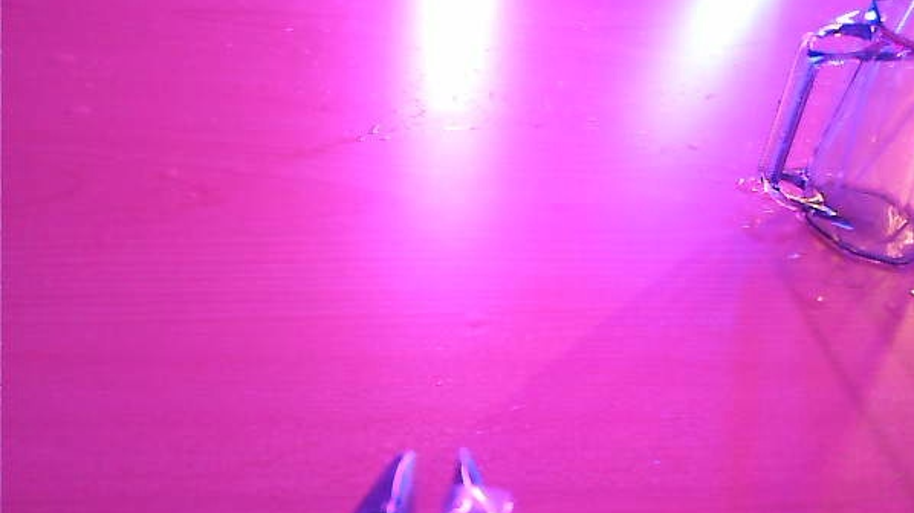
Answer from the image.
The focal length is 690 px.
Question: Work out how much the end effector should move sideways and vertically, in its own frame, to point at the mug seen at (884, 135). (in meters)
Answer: 0.168 right and 0.038 down

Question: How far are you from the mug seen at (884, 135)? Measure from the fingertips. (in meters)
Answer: 0.271

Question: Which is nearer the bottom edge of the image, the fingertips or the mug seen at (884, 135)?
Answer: the fingertips

